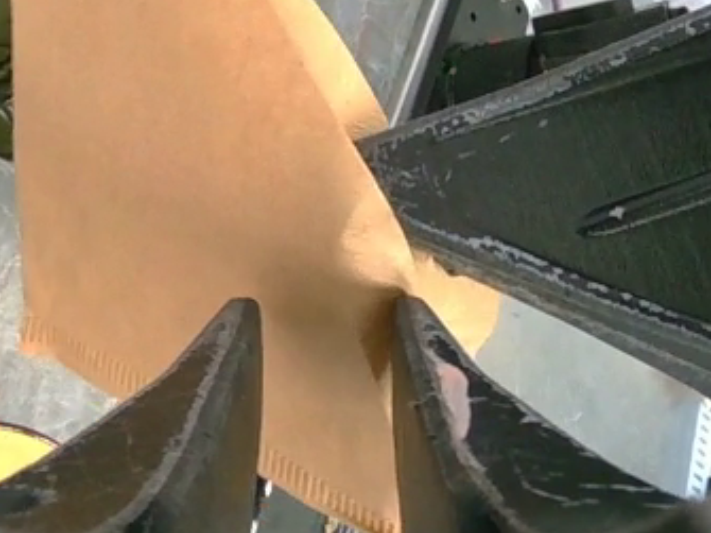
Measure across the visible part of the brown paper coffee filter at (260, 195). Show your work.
Real span ≈ 9.3 cm
Opposite edges: (13, 62), (495, 322)
Span in the image = √((495 - 13)² + (322 - 62)²) = 548 px
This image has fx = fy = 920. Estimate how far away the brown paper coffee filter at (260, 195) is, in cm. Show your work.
Depth = focal length × real span / span in the image = 920 × 9.3 / 548 = 15.6 cm
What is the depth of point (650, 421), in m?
0.73
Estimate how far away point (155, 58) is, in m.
0.14
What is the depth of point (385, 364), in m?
0.14
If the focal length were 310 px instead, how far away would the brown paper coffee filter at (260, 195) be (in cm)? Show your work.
Depth = focal length × real span / span in the image = 310 × 9.3 / 548 = 5.3 cm
